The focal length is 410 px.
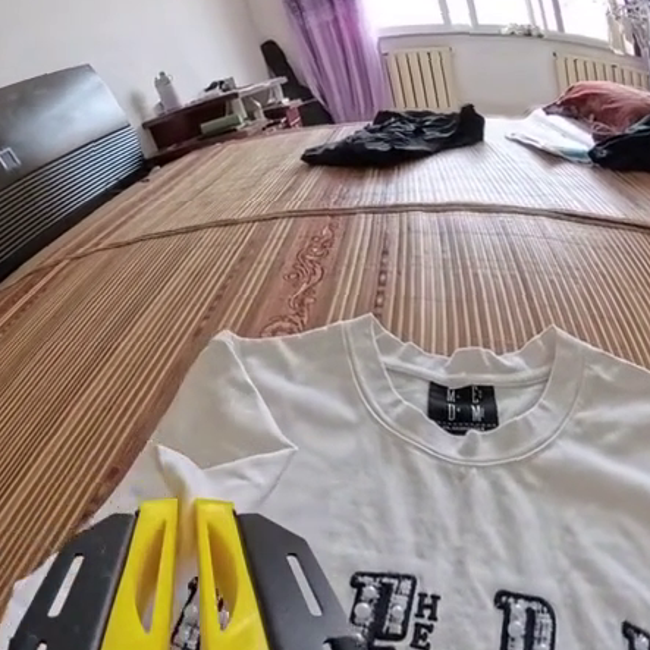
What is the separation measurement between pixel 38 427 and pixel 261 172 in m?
1.029

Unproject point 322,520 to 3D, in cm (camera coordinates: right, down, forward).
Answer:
(0.4, 14.4, 29.0)

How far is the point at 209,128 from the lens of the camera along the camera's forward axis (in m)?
2.231

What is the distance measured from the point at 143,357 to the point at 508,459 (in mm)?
448

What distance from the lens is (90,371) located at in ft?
1.674

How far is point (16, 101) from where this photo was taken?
1392 mm

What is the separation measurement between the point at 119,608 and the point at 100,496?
1.136 ft

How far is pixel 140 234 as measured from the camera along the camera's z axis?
0.977 m

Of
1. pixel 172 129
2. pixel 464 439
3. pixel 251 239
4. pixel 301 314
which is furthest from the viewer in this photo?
pixel 172 129

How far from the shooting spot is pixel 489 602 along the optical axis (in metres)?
0.234

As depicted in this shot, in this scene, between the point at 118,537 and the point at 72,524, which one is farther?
the point at 72,524

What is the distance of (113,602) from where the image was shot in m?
0.058

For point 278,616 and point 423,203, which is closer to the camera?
point 278,616

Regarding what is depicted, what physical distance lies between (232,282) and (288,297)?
0.380 feet

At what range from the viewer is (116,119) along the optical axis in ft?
6.490

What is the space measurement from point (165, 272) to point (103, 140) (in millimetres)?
1620

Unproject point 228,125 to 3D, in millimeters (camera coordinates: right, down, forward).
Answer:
(-457, -1145, 2232)

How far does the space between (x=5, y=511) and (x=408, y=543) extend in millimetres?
415

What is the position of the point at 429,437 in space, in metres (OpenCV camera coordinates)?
(0.093, 0.090, 0.350)

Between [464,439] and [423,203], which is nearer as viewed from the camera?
[464,439]

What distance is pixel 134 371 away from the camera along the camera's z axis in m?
0.493

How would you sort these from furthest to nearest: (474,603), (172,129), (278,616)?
(172,129) > (474,603) > (278,616)

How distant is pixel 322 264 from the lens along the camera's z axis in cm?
64.2
